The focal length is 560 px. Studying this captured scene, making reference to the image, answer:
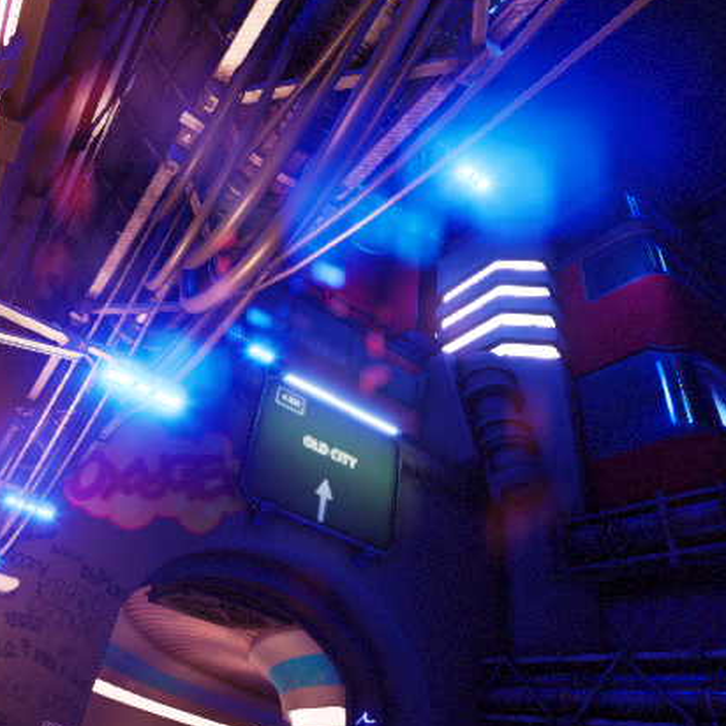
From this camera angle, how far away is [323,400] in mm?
26010

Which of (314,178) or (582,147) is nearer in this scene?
(314,178)

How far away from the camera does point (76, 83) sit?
997cm

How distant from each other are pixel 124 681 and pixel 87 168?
135 feet

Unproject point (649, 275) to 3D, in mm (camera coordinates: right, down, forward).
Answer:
(16454, -5431, 35190)

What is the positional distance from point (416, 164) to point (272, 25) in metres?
52.6

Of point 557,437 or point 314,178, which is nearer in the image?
point 314,178

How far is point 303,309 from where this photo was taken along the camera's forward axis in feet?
101

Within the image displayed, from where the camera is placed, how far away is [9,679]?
1561 cm

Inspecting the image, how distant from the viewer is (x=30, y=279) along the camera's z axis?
21.0 metres

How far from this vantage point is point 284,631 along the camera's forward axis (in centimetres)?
3021

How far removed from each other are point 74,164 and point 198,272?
10204 millimetres

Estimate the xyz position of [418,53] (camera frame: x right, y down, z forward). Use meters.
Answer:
(0.51, -2.94, 5.13)

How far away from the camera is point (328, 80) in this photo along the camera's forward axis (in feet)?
15.3

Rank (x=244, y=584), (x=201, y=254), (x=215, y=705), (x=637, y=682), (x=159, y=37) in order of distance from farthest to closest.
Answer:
(x=215, y=705) → (x=244, y=584) → (x=637, y=682) → (x=159, y=37) → (x=201, y=254)

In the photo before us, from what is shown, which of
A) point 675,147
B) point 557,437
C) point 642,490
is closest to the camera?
point 642,490

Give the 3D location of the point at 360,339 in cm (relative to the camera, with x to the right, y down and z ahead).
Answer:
(-35, -161, 3343)

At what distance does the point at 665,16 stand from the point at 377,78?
7126 cm

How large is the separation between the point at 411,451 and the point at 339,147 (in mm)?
25377

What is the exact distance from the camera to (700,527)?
2573cm

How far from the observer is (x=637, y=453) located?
102 ft

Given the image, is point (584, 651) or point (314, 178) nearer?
point (314, 178)

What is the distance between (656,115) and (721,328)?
3959 cm
